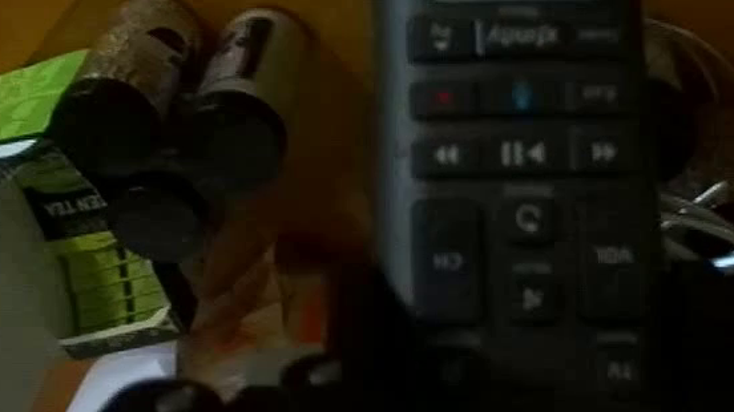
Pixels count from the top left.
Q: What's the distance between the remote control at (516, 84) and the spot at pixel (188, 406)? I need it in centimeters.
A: 8.0 cm
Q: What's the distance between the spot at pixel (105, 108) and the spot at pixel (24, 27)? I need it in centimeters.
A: 11.1 cm
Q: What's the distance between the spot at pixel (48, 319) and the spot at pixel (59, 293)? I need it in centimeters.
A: 1.8 cm
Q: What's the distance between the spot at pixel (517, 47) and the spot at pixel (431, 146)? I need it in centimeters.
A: 2.3 cm
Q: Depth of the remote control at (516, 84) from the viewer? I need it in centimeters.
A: 16.3 cm
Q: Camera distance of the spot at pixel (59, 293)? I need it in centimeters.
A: 52.9 cm
